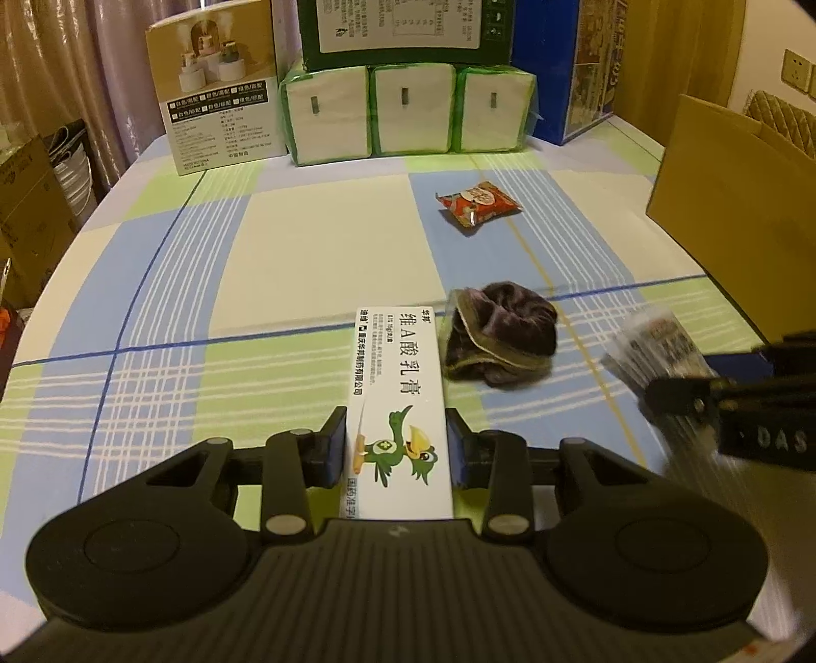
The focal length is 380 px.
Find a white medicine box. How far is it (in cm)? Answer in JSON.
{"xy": [396, 388], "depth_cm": 14.9}
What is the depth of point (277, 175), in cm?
33.9
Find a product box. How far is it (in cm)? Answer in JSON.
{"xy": [225, 97], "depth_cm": 30.5}
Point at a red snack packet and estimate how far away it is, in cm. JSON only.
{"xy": [480, 204], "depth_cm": 27.0}
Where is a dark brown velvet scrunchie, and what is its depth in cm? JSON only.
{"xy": [503, 342], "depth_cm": 16.9}
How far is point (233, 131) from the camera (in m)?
0.335
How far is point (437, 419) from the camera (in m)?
0.138
